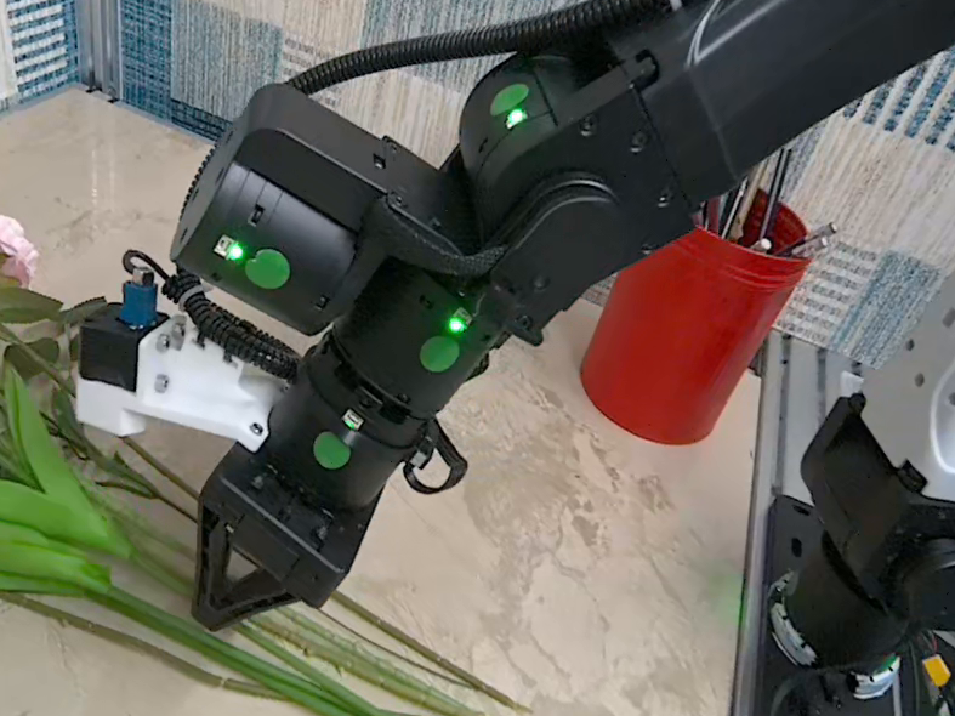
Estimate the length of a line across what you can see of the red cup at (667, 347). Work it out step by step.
Real size: about 15.1 cm
Edges: (622, 426), (729, 241)
Size in the image = sqrt((729 - 622)^2 + (426 - 241)^2) = 214 px
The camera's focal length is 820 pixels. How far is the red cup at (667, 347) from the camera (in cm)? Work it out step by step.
Distance = focal length * real size / size in the image = 820 * 15.1 / 214 = 57.9 cm
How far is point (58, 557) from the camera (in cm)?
40.4
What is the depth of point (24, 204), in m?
0.665
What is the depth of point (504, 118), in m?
0.261
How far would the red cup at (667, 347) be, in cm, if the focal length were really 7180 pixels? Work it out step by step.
Distance = focal length * real size / size in the image = 7180 * 15.1 / 214 = 506.6 cm
